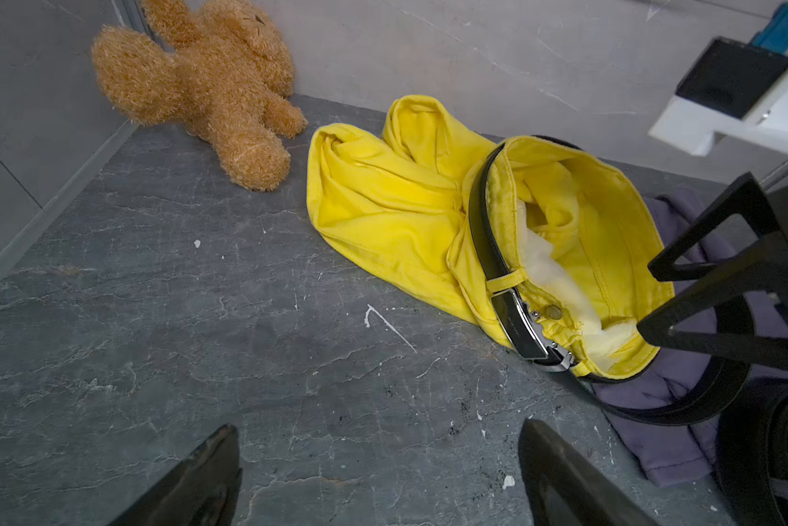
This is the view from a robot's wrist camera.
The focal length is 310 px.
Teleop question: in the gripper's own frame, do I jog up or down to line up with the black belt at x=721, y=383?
Down
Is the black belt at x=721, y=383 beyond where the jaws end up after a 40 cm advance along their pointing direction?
No
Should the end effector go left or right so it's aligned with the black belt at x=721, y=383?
right
